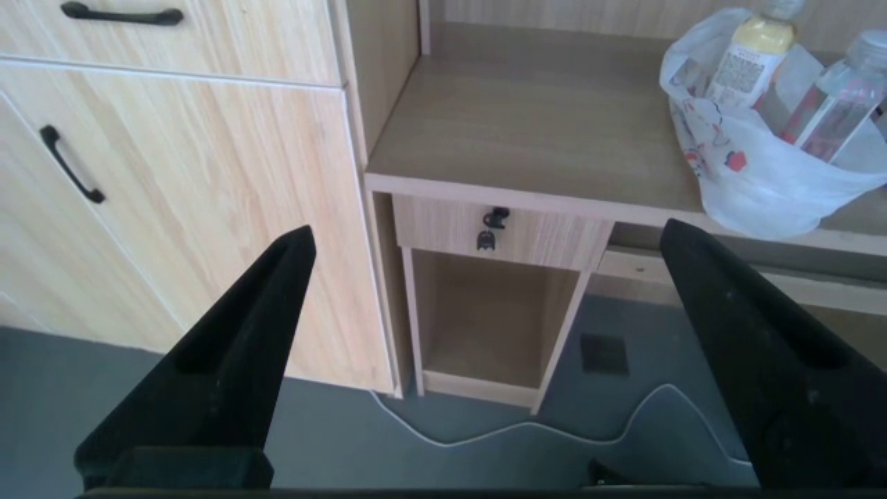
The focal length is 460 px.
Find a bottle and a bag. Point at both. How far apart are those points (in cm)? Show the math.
Bottle: at (765, 35), depth: about 47.9 cm
Bag: at (771, 187), depth: about 41.7 cm
Difference across the image: about 17.7 cm
Depth difference = 47.9 - 41.7 = 6.2 cm
Straight-line distance = sqrt(difference across the image^2 + depth difference^2) = sqrt(17.7^2 + 6.2^2) = 18.8 cm
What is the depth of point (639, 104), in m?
0.610
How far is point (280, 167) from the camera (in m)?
0.523
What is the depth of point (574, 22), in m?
0.731
